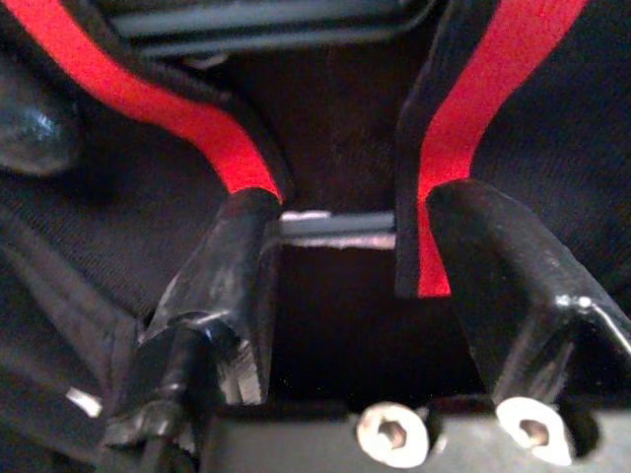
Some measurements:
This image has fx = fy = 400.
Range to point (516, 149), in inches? 3.8 in
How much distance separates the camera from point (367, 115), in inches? 3.8 in
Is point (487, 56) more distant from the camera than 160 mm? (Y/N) N
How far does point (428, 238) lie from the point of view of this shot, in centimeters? 10.3 cm
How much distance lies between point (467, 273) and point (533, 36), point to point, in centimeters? 4.4 cm
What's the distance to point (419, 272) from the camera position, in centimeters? 10.9 cm
